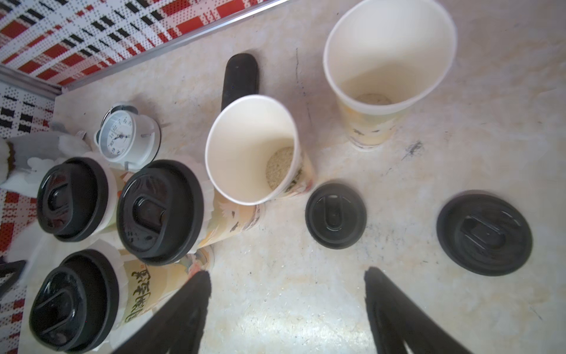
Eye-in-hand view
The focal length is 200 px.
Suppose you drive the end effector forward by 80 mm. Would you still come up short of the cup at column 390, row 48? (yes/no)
Yes

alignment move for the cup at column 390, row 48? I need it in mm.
right 92 / up 102

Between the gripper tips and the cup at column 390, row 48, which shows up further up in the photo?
The cup at column 390, row 48

